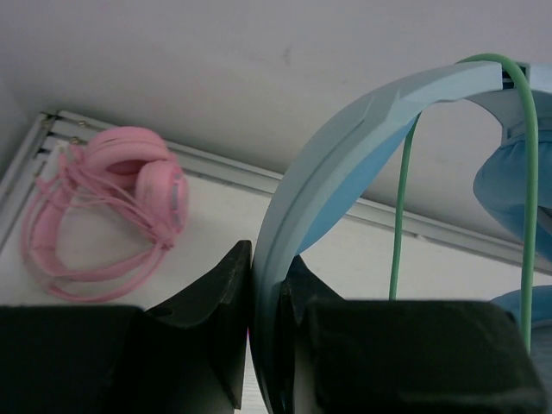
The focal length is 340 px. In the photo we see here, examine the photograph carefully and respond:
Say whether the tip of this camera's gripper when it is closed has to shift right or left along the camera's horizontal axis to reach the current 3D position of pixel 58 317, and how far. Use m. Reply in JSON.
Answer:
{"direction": "left", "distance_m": 0.016}

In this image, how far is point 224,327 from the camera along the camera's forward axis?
2.95 inches

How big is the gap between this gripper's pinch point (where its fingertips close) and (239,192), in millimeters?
391

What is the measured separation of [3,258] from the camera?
41.7 cm

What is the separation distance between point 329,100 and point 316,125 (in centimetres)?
5.0

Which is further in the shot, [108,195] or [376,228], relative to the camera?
[376,228]

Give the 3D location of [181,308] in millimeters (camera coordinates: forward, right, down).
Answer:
(76, -22, 23)

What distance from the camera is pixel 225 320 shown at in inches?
3.00

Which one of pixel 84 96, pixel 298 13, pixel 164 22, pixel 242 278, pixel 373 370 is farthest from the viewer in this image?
pixel 84 96

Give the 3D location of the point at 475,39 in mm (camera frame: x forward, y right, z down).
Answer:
(342, 203, -173)

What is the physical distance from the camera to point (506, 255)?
667 mm

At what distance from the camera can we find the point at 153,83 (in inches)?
17.61

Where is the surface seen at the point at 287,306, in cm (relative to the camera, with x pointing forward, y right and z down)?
(7.9, 0.2, 2.3)

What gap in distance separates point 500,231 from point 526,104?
2.250 ft

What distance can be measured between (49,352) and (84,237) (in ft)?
1.497

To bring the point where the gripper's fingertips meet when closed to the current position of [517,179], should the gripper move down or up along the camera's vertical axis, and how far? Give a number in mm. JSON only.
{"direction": "up", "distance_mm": 28}

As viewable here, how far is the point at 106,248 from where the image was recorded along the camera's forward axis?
1.399 feet

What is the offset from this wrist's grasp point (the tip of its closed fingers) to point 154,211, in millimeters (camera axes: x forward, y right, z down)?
(233, -134, -12)

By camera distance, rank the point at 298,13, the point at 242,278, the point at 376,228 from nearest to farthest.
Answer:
the point at 242,278
the point at 298,13
the point at 376,228

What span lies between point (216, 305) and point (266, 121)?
0.433 metres

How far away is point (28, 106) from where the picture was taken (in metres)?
0.517

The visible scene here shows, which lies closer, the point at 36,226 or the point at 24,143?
the point at 36,226

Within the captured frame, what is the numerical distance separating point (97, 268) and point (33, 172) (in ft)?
0.607

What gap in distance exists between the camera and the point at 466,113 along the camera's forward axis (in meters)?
0.429

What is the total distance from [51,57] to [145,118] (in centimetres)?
13.4

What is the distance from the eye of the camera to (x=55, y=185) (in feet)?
1.352
